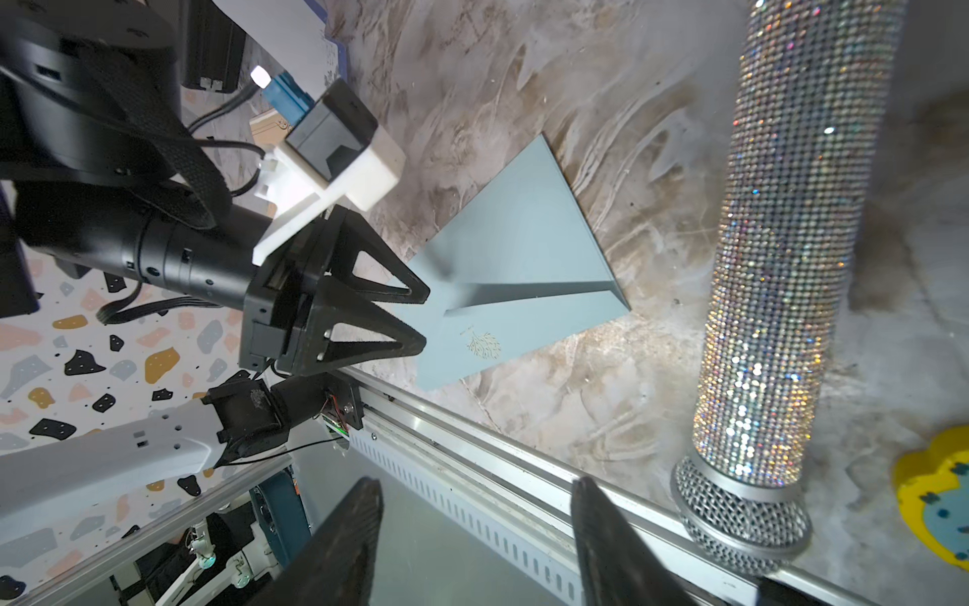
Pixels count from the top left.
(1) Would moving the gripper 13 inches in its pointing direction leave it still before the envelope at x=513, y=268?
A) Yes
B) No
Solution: B
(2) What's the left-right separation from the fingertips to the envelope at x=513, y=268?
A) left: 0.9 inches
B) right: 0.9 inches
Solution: B
